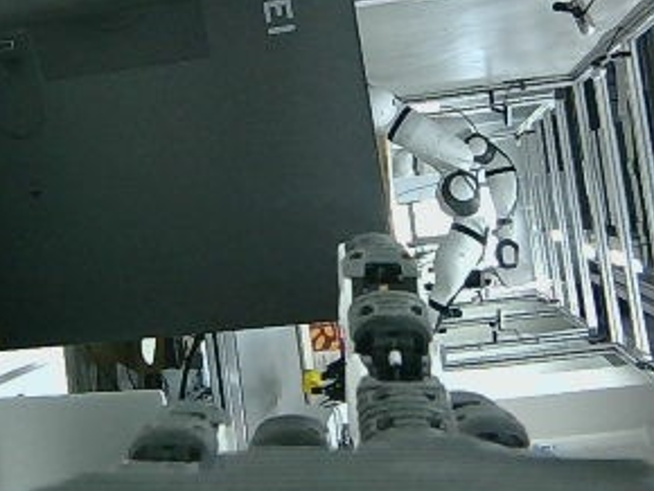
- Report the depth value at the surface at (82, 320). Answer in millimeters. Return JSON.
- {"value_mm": 829}
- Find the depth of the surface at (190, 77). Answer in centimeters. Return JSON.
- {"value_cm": 73.0}
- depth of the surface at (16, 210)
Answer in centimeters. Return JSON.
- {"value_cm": 80.1}
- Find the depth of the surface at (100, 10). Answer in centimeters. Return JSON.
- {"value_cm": 65.1}
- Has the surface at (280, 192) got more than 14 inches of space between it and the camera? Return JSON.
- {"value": true}
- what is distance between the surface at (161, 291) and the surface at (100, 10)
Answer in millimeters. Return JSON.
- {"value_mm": 242}
